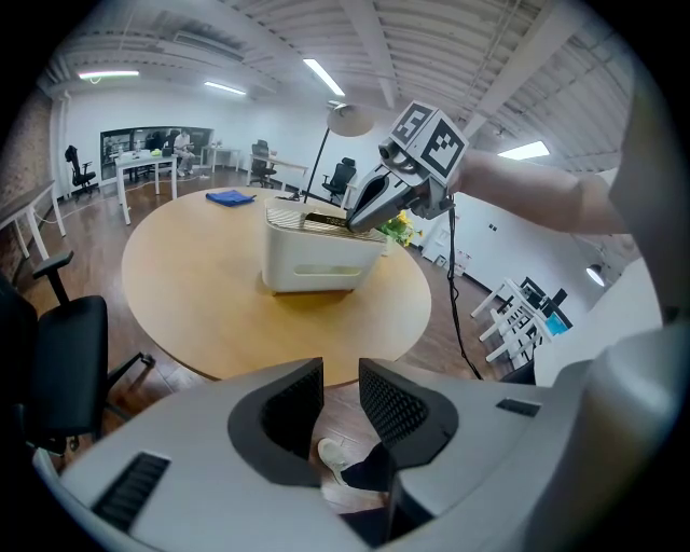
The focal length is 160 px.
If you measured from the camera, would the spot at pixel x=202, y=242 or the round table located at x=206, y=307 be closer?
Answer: The round table located at x=206, y=307.
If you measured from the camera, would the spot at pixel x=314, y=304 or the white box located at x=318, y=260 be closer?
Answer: The white box located at x=318, y=260.
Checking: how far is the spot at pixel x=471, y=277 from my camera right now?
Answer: Approx. 340.6 centimeters.
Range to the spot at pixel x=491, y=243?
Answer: Approx. 296.4 centimeters.
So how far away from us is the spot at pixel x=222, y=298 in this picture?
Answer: Approx. 21.6 centimeters.
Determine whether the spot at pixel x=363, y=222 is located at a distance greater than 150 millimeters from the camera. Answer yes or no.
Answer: Yes.
